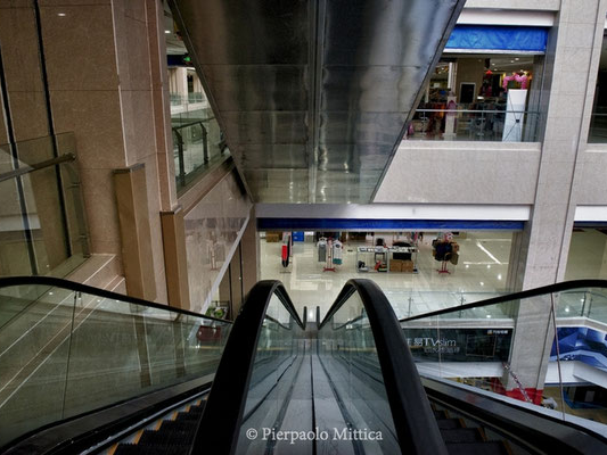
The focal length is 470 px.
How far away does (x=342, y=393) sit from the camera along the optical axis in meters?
3.59

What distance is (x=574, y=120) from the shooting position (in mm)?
10089

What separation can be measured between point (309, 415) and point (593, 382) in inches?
67.7

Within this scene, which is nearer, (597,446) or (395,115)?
(597,446)

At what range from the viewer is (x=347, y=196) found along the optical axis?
386 inches

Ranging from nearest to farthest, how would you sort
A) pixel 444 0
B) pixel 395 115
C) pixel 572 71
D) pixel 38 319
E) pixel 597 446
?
pixel 597 446, pixel 38 319, pixel 444 0, pixel 395 115, pixel 572 71

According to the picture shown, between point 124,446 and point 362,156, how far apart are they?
5471mm

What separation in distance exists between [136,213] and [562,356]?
3.50 metres

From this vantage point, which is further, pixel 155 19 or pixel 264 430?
pixel 155 19

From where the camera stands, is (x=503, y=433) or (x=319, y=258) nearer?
(x=503, y=433)

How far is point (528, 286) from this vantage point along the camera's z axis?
437 inches

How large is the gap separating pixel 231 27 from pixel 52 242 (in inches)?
89.8

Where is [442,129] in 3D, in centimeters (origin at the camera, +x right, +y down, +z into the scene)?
(314, -223, 1063)

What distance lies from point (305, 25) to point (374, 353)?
2923mm

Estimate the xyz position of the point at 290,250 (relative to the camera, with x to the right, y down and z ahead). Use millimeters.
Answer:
(-427, 807, 16424)

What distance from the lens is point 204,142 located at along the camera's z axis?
23.0 feet

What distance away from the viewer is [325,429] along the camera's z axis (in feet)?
9.24

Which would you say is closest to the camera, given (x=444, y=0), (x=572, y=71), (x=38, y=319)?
(x=38, y=319)

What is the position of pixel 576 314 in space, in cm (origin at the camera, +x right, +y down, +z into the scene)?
(187, 59, 319)

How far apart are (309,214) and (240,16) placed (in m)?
7.91

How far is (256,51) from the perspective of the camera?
4.36 m

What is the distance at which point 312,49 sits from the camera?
4.30 metres

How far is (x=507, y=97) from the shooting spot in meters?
10.7
